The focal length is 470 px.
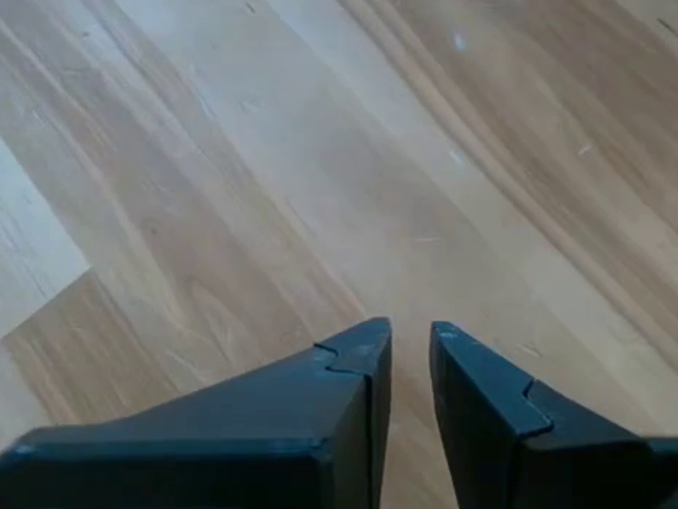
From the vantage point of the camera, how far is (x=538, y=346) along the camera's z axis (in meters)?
0.117

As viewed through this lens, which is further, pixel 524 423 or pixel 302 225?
pixel 302 225

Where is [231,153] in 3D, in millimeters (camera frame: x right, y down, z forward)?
(-31, -29, 139)

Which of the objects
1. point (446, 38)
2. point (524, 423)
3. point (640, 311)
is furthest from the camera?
point (446, 38)

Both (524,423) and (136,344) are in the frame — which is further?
(136,344)

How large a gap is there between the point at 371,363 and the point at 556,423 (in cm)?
3.1

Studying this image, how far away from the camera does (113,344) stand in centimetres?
13.2

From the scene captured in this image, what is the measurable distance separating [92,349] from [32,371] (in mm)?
18

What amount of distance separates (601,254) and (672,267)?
18mm

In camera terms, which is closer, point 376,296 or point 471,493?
point 471,493

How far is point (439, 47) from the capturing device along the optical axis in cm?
13.7

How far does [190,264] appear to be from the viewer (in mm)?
134

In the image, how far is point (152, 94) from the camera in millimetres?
146

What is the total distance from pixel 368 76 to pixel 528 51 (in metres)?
0.047

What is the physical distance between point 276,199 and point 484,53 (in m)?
0.074

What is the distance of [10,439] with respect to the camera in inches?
5.16

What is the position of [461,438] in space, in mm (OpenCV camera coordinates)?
(21, 31, 79)

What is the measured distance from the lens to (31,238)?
0.466 ft

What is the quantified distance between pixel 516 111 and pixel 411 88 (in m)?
0.030

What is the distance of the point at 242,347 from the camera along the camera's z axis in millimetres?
127

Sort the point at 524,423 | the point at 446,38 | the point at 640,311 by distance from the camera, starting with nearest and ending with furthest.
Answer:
the point at 524,423 < the point at 640,311 < the point at 446,38

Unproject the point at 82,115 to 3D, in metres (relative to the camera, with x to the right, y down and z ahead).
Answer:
(-0.077, -0.042, 0.148)

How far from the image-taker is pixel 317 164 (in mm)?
135
